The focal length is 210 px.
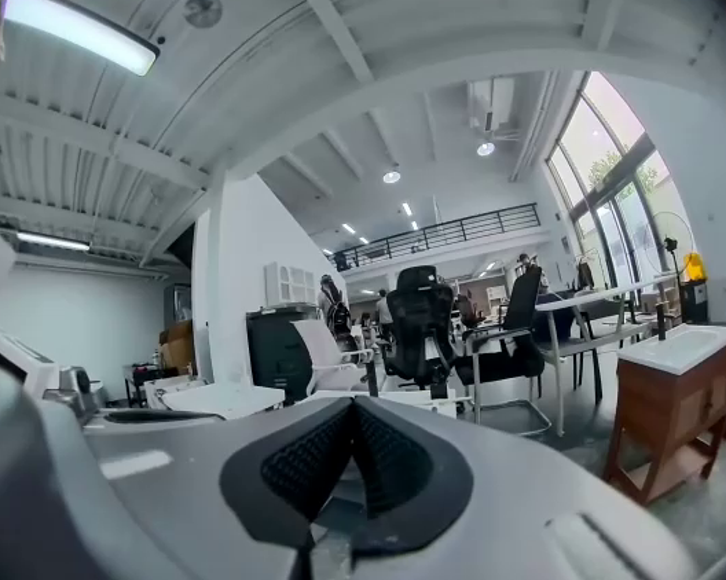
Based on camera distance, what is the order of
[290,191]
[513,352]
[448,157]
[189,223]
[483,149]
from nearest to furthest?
[513,352] → [189,223] → [483,149] → [448,157] → [290,191]

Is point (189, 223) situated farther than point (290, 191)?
No

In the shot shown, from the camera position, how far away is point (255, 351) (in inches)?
61.30

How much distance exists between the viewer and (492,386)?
186.6 cm

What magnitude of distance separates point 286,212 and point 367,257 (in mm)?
3963

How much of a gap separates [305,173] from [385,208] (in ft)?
9.215

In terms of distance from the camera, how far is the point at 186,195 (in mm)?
1871

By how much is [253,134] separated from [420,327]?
2178 mm

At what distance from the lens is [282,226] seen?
3.609m

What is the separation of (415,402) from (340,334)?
2032 mm

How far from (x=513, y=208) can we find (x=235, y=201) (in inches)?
258.18

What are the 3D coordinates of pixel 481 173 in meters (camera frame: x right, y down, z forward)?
(3.643, -3.548, 5.432)

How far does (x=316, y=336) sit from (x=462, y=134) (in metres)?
6.377

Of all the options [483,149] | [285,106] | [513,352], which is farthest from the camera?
[483,149]

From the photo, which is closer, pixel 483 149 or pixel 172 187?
pixel 172 187

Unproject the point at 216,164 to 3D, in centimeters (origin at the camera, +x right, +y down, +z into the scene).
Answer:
(-147.3, -129.8, 165.2)

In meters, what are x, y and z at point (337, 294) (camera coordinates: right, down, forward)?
(-0.345, 0.065, 2.793)

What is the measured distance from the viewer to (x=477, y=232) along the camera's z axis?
5.539 meters

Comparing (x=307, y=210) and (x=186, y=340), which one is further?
(x=307, y=210)

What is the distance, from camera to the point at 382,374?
1440mm

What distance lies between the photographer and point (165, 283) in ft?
10.655

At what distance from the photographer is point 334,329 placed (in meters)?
2.673

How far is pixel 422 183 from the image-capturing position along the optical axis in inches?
238.09
